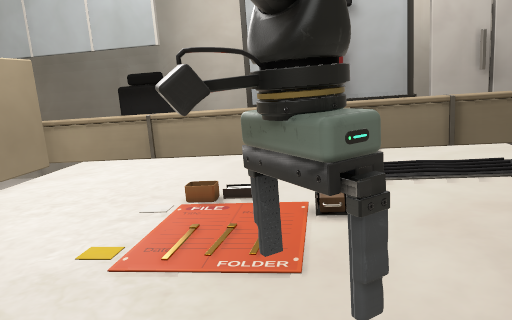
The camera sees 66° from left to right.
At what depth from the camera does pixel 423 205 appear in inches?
37.90

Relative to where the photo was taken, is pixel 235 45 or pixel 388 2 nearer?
pixel 388 2

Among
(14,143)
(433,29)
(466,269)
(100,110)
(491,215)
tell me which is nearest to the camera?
(466,269)

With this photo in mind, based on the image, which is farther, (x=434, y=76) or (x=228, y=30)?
(x=228, y=30)

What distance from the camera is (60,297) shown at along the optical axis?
2.123 feet

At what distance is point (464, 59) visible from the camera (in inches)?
100.95

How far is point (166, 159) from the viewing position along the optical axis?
188.7cm

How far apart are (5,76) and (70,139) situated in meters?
0.52

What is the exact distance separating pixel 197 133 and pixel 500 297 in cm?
193.7

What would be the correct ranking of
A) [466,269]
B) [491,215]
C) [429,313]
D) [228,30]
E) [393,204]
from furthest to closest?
[228,30] → [393,204] → [491,215] → [466,269] → [429,313]

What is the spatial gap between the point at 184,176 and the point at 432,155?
0.96m

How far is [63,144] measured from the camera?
97.87 inches

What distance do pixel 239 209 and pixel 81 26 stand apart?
256.6cm

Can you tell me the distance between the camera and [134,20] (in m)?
2.87

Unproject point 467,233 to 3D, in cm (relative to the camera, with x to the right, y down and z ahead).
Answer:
(42.0, 14.6, 77.9)

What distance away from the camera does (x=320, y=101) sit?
0.826ft

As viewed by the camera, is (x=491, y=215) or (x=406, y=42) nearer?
(x=491, y=215)

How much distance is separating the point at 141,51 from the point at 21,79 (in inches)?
58.36

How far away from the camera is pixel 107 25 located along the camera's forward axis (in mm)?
2914

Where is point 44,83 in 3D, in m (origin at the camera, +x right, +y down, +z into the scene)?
(-2.035, -0.736, 3.773)

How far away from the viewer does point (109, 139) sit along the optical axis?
2.43 meters

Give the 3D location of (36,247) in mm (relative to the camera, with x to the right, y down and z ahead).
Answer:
(-491, 196, 877)

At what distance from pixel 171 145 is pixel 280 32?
218.7 centimetres
